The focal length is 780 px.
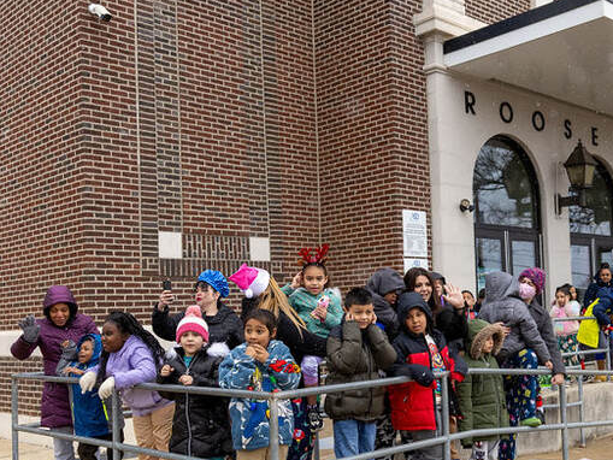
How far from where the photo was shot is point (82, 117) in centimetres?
893

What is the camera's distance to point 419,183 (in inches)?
407

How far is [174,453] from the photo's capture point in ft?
15.5

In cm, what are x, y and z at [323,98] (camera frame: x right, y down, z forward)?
(26, -184, 1109)

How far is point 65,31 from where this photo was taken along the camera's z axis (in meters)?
9.31

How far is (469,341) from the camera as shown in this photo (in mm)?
5491

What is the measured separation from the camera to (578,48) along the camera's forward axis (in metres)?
9.89

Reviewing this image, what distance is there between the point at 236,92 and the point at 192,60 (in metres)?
0.68

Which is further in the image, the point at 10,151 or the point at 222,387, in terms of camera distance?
the point at 10,151

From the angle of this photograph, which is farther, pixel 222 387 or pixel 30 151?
pixel 30 151

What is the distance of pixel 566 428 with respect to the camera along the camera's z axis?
18.1 feet

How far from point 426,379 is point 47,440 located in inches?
247

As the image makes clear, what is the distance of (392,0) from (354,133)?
1785 mm

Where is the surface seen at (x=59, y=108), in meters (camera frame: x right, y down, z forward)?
(-2.73, -1.34, 9.34)

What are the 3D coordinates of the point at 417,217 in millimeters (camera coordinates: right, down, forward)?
(1470, -168, 10195)

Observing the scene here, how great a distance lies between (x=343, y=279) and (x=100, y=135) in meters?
3.59

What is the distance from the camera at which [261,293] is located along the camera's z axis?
194 inches

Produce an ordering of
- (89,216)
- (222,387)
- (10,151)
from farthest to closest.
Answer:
(10,151)
(89,216)
(222,387)

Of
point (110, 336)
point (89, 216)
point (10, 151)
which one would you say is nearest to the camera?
point (110, 336)

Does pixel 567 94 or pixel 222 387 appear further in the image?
pixel 567 94

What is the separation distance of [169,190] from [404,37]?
3.72 meters

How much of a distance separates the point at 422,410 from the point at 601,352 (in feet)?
16.7

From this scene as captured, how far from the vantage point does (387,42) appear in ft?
33.9
